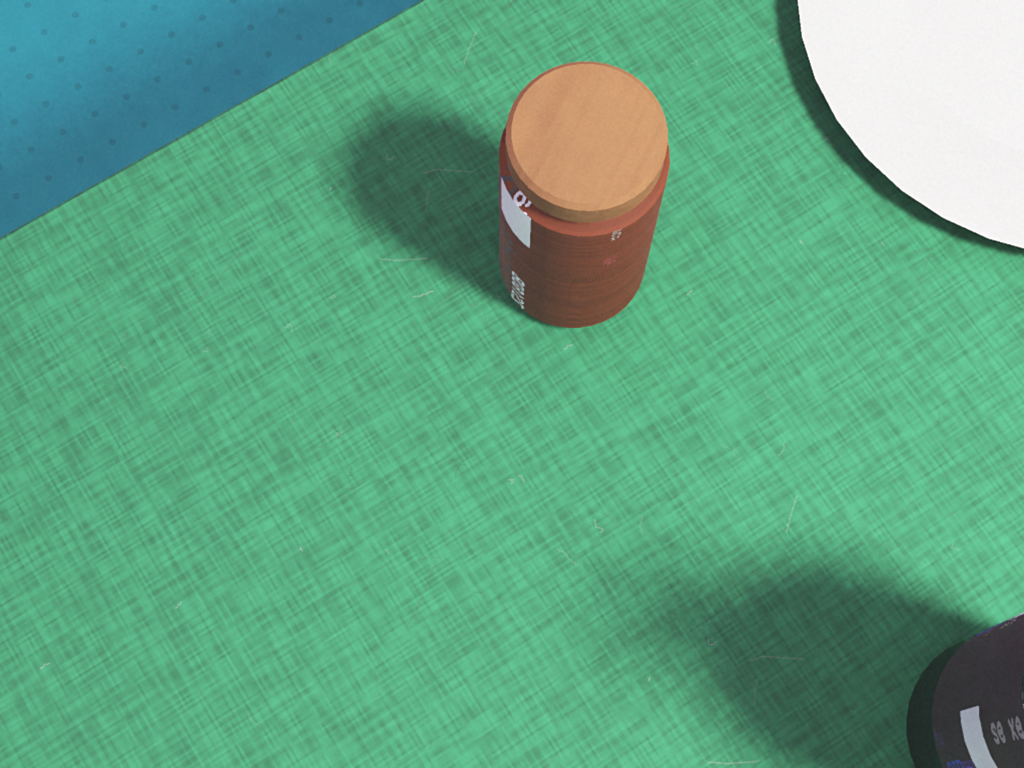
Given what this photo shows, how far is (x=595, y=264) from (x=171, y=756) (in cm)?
25.1

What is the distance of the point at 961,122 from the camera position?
70.8 cm

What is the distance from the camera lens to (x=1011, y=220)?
684 mm

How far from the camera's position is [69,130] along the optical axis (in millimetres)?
1662

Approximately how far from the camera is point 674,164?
0.707 meters

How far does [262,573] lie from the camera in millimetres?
658

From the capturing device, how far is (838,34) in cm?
70.8

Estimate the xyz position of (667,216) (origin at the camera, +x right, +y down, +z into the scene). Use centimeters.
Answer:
(6.6, -7.1, 70.0)

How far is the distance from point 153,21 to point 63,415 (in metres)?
1.105

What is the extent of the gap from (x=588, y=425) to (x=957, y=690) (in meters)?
0.183

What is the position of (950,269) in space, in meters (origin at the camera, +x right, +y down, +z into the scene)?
(0.185, -0.048, 0.695)

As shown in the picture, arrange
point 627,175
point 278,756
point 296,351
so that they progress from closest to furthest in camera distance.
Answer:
point 627,175 < point 278,756 < point 296,351

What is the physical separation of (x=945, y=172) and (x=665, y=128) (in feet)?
0.583

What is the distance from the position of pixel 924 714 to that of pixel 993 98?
0.270 meters

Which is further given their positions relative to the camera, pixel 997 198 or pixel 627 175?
pixel 997 198

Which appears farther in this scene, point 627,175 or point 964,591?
point 964,591

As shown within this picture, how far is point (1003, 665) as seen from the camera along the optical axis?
52.4 cm

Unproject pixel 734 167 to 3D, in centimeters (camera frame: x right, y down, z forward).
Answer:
(9.5, -9.3, 70.7)

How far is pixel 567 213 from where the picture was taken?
567 millimetres

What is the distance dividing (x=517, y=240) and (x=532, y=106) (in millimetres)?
61

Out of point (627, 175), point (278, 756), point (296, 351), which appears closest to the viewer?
point (627, 175)

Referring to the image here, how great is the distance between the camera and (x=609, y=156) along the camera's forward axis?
565 mm

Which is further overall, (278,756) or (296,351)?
(296,351)
